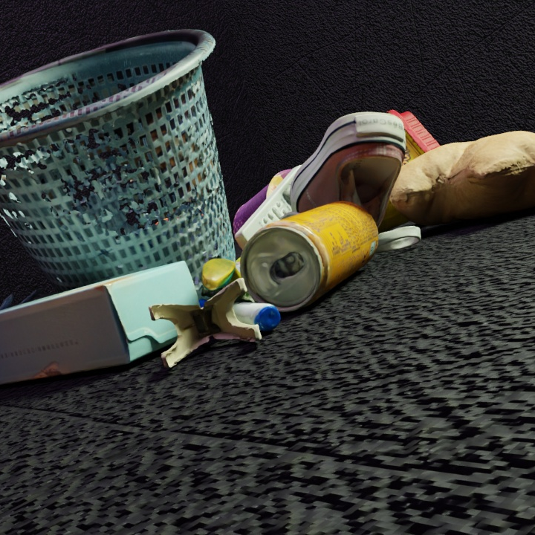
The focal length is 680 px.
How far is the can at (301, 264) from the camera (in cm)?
48.5
